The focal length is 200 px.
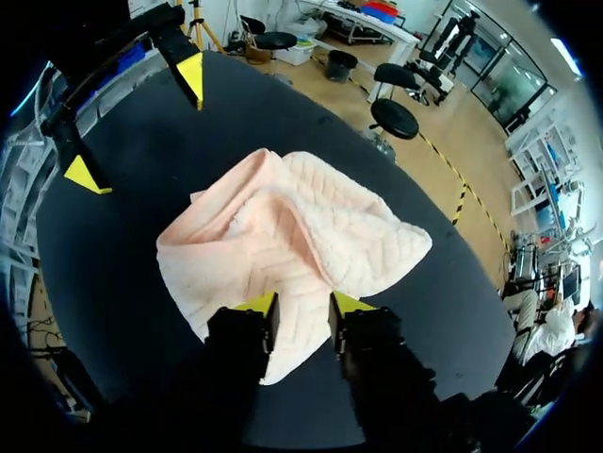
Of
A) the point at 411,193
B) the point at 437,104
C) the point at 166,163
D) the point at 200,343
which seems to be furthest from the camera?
the point at 437,104

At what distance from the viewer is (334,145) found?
0.273 m

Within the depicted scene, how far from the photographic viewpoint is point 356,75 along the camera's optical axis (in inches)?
58.43

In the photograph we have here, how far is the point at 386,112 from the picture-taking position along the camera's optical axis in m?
0.889

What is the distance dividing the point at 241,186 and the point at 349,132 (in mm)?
192

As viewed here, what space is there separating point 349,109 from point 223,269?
1.494 meters

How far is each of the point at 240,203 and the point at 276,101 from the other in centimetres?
20.6

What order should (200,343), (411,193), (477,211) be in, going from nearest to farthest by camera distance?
(200,343)
(411,193)
(477,211)

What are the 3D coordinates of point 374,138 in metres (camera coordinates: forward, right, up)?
(1.197, 0.461, 0.582)

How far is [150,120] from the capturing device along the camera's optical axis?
0.787ft

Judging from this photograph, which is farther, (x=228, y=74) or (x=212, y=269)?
(x=228, y=74)

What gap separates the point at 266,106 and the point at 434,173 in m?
1.479

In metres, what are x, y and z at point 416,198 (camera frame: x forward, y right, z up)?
(0.271, 0.171, 0.040)

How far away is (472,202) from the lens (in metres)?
1.276

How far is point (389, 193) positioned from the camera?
0.263 metres

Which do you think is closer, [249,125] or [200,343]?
[200,343]

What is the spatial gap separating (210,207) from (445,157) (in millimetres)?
1873

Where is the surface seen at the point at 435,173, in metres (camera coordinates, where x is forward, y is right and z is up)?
(1.281, 1.015, 0.402)

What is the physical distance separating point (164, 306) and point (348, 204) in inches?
9.91

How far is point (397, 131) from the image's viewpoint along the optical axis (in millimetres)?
858

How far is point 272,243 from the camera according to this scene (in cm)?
19.1

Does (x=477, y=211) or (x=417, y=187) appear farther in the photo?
(x=477, y=211)

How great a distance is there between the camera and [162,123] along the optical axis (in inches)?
9.51
